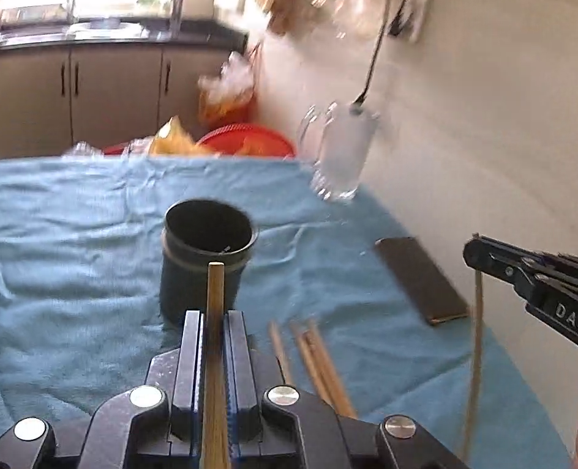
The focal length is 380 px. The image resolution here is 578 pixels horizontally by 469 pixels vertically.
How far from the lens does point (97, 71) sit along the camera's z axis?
121.9 centimetres

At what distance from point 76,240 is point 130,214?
0.088 m

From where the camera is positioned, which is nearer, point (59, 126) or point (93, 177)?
point (93, 177)

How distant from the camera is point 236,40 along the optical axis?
142.9 cm

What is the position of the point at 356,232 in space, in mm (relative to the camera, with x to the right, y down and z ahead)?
(103, -3, 568)

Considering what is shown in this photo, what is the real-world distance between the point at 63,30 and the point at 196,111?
0.721 meters

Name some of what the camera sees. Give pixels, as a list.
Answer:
- dark utensil holder (209, 258)

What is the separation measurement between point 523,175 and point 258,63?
109.6 centimetres

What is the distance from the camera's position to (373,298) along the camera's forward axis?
45.3 cm

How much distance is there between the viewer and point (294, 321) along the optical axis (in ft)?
1.276

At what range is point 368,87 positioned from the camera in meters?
0.811

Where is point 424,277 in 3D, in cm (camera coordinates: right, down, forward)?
(18.9, 5.9, 49.9)

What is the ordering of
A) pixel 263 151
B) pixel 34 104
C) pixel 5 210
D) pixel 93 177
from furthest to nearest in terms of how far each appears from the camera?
1. pixel 34 104
2. pixel 263 151
3. pixel 93 177
4. pixel 5 210

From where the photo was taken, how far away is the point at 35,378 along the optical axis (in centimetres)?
24.5

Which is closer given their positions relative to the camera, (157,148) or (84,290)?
(84,290)

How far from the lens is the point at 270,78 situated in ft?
4.123

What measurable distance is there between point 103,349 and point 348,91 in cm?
80.7

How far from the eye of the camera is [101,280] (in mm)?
359
